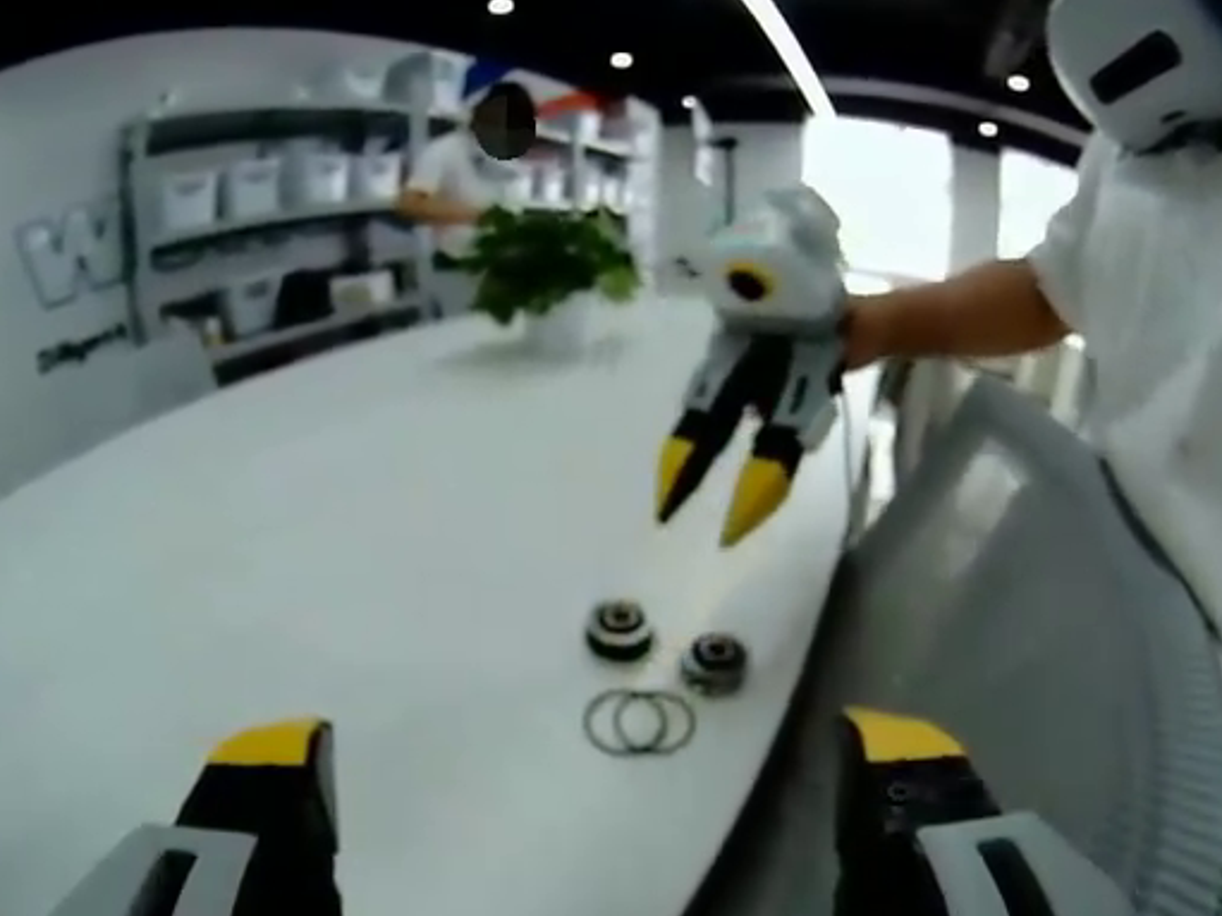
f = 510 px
(1) What's the grasp width for the small metal wheel near (618, 630)?
1: 3.7 centimetres
2: 7.5 centimetres
Solution: 1
(2) Range to the small metal wheel near (618, 630)?
1: 29.5 centimetres
2: 63.8 centimetres
Solution: 1
(3) Checking: how far is the potted plant from my camera right now?
1: 176.4 centimetres
2: 19.9 centimetres
3: 85.2 centimetres
4: 41.2 centimetres
Solution: 3
